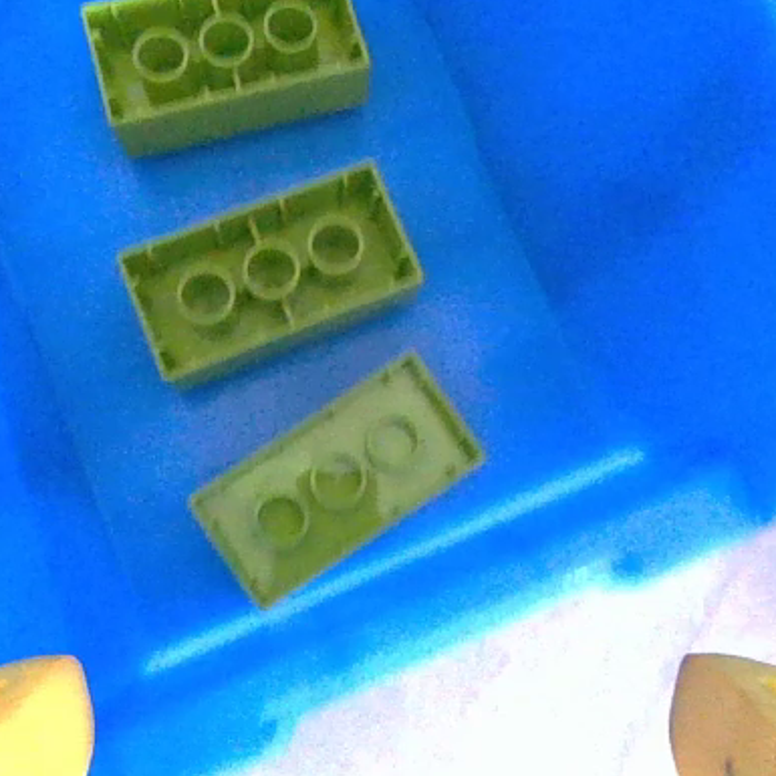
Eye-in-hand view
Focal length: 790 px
> Keeping the lime-green brick seen at (388, 446) where it is, which way must the green lego seen at (220, 55) be moved to reach it, right or left?
Right.
> Measured against the green lego seen at (220, 55), does the blue bin seen at (696, 154) sit left or right in the frame?
Right.
> To get to the blue bin seen at (696, 154), which way along the depth axis does the green lego seen at (220, 55) move, closer to the camera or farther from it?
Closer.
> Would the gripper, opening to 0.014 m, be wide enough for the lime-green brick seen at (388, 446)? Answer yes or no.
No.
